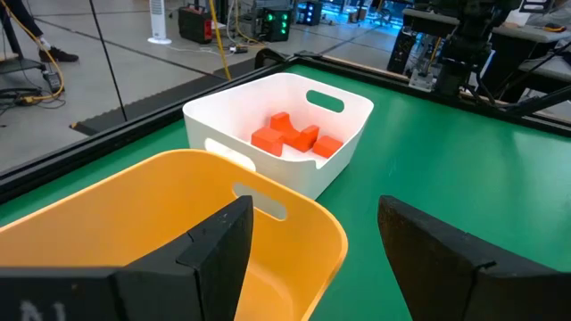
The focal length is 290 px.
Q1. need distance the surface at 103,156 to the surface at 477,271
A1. 14.4 inches

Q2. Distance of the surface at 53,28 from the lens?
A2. 140.0 inches

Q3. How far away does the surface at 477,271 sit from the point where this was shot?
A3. 2.3 inches

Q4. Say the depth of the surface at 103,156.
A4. 12.9 inches

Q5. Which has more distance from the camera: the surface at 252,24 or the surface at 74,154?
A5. the surface at 252,24

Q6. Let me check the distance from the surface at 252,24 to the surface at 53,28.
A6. 102.6 inches

